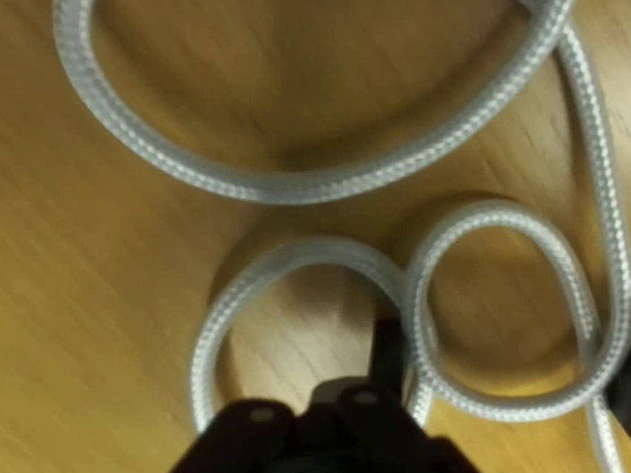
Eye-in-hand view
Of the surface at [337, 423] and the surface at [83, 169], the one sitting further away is the surface at [83, 169].
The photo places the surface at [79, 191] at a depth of 16.8 centimetres.
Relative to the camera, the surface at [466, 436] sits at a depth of 18.0 centimetres.
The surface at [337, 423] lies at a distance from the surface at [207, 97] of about 8.2 centimetres.
